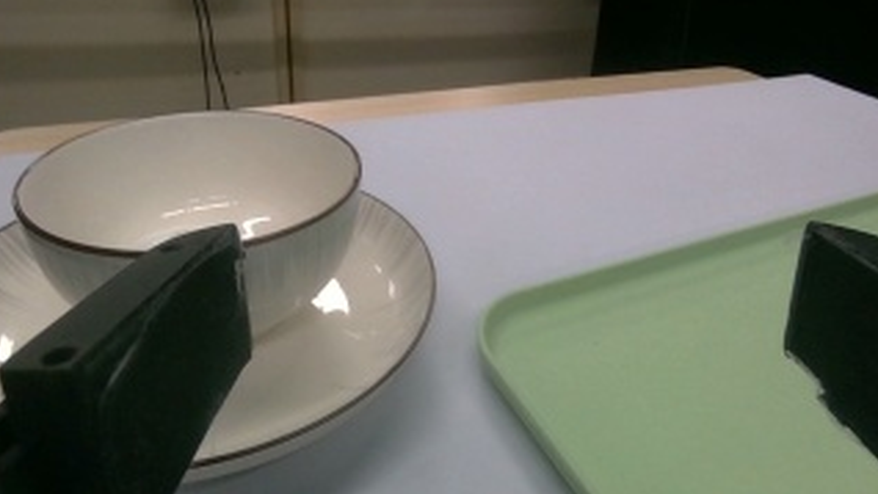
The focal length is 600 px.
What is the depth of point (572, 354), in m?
0.25
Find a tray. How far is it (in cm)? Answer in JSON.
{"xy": [650, 382], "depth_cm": 23.9}
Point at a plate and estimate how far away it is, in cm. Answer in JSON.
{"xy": [321, 365], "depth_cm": 22.7}
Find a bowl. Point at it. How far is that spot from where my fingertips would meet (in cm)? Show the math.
Where the fingertips would meet: pixel (513, 244), depth ≈ 11.2 cm
Bowl: pixel (164, 175), depth ≈ 25.8 cm
Forward = object depth - fingertip depth = 25.8 - 11.2 = 14.6 cm
Right of the fingertips ≈ -13.7 cm
Down from the fingertips ≈ -2.1 cm
Total distance = √(forward² + right² + down²) = √(14.6² + (-13.7)² + (-2.1)²) = 20.1 cm
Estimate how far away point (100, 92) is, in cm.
127.2
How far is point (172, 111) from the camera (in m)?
1.36
